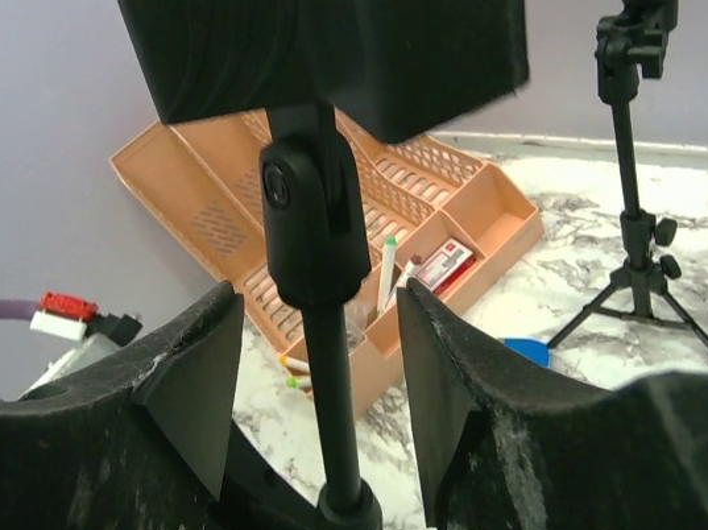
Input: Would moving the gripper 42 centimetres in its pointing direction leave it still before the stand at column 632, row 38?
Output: No.
